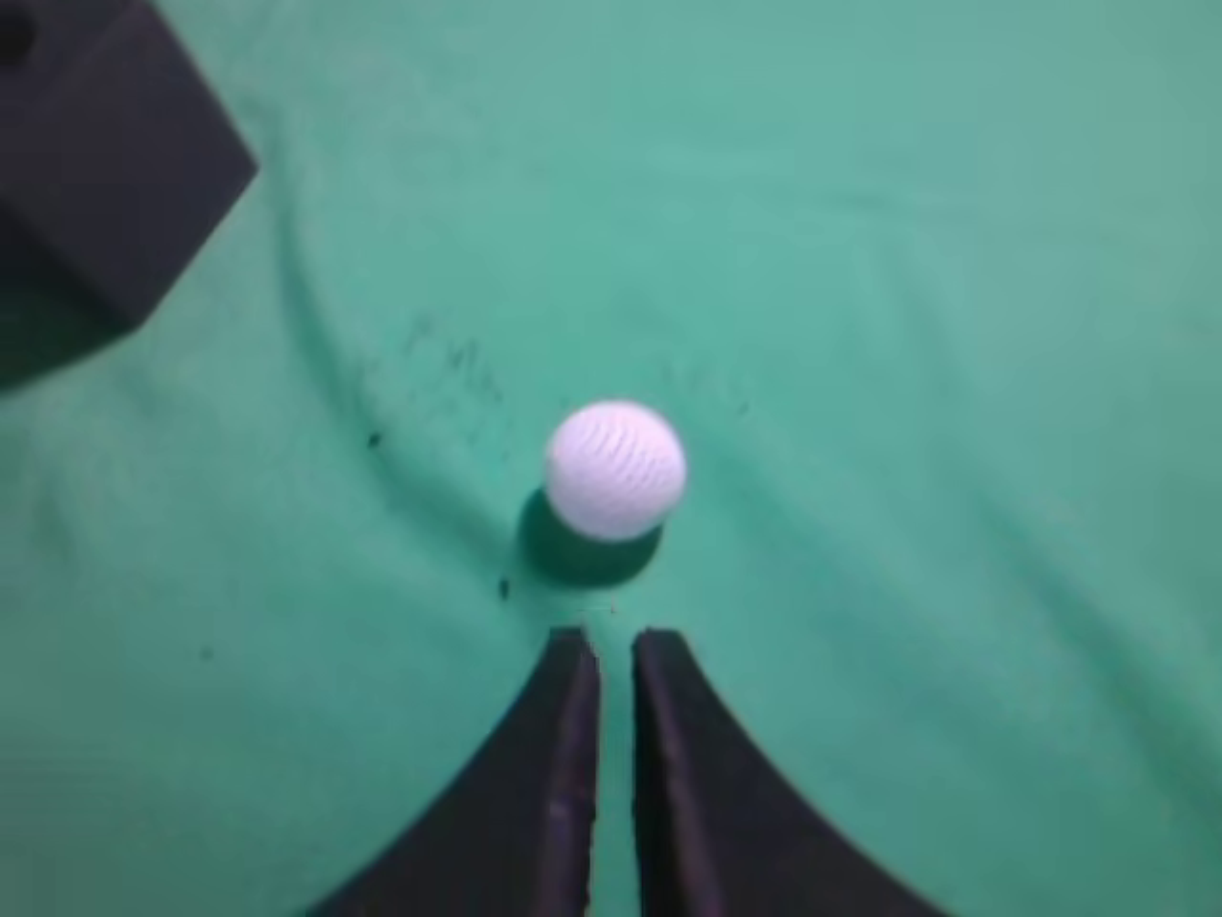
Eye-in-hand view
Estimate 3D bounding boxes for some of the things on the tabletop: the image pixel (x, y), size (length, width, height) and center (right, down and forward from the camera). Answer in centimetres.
white golf ball: [615, 470], [3.7, 3.4, 3.6], [0.2, 0.8, 26.2] cm

